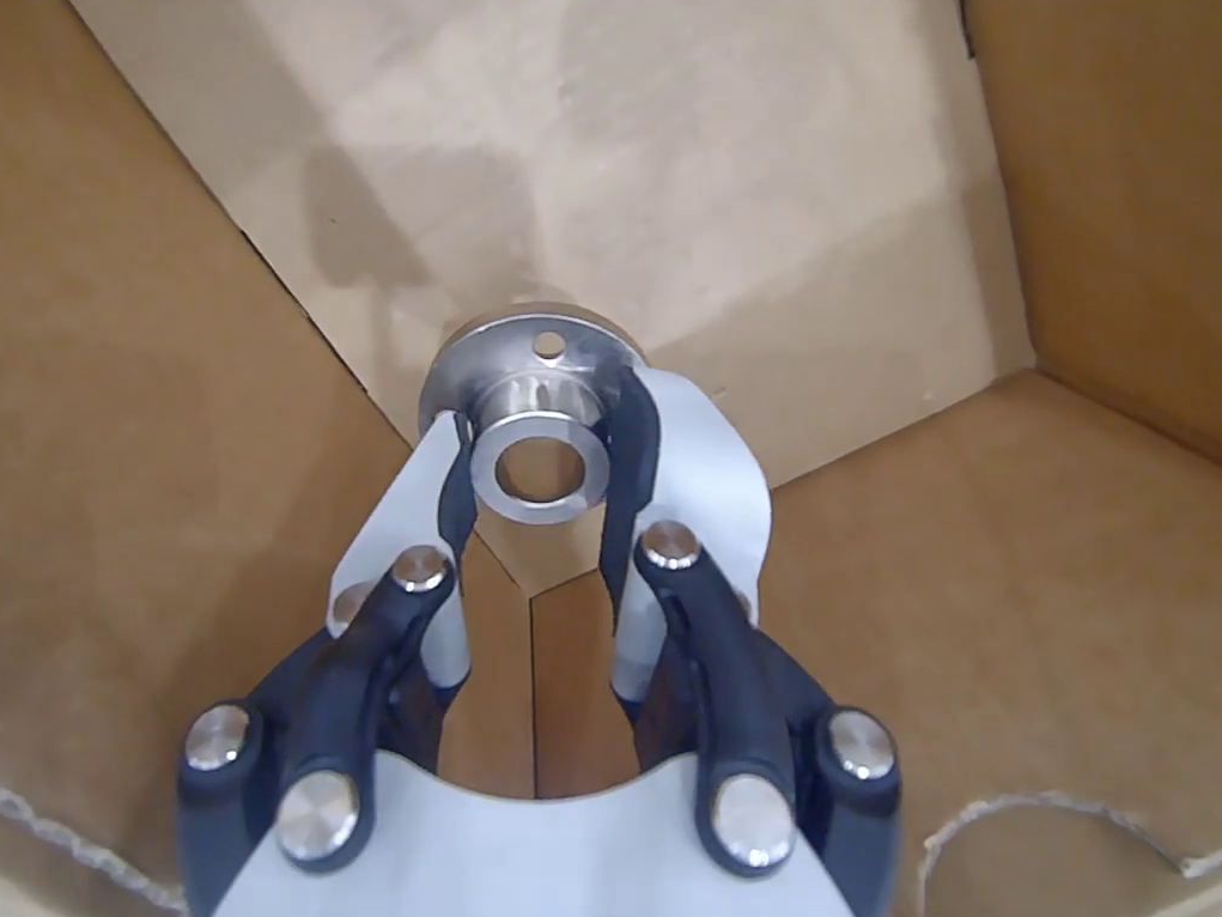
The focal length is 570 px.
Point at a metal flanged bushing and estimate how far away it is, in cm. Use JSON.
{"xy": [533, 377], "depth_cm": 13.0}
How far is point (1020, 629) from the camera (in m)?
0.14
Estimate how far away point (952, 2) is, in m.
0.15
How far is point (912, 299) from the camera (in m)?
0.19
